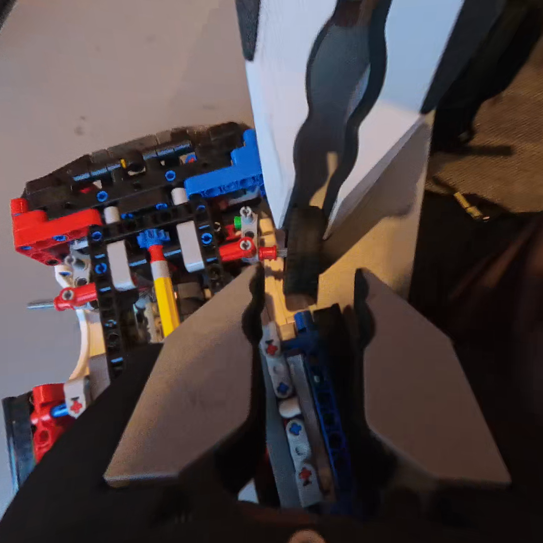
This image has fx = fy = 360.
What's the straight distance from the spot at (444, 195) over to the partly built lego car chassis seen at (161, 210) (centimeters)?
27.0 centimeters

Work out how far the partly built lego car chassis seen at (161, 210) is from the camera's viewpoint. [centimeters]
17.2 centimeters

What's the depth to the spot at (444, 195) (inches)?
13.0 inches

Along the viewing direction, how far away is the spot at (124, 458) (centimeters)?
6.6 centimeters

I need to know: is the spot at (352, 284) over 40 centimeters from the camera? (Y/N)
N

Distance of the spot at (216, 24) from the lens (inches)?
9.5 inches

